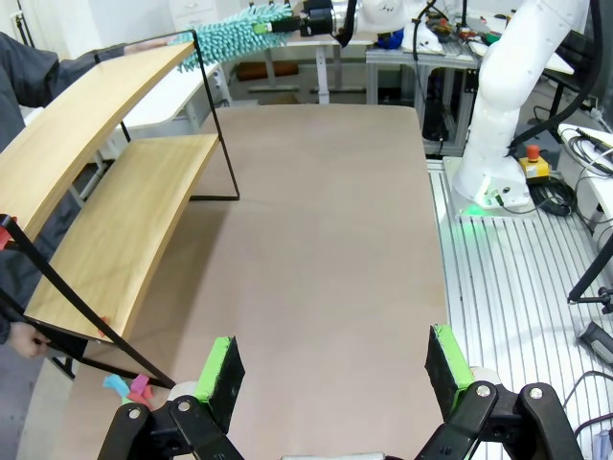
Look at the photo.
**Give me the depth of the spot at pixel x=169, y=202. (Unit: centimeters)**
around 47.8 cm

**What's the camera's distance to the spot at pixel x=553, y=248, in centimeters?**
around 72.7 cm

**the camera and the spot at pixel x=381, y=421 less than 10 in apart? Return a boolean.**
false

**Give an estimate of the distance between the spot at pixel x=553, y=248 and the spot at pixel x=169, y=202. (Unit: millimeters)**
around 857 mm

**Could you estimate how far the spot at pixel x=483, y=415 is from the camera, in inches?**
around 3.1 in

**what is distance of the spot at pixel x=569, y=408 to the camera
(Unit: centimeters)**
around 47.1 cm

